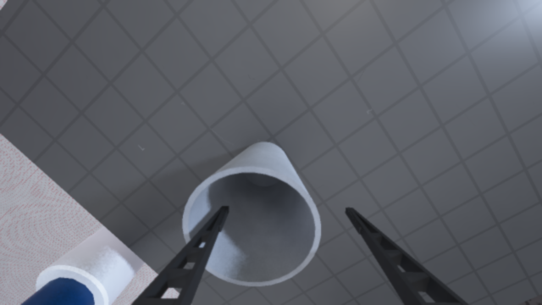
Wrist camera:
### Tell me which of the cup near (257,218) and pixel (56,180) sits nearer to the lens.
The cup near (257,218).

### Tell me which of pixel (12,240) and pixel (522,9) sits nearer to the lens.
Pixel (522,9).

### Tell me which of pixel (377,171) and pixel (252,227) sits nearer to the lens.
Pixel (252,227).

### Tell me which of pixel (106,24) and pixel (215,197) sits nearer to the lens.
Pixel (215,197).

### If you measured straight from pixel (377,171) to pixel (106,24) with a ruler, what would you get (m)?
Around 0.298 metres.

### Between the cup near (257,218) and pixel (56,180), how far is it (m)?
Around 0.241 metres.

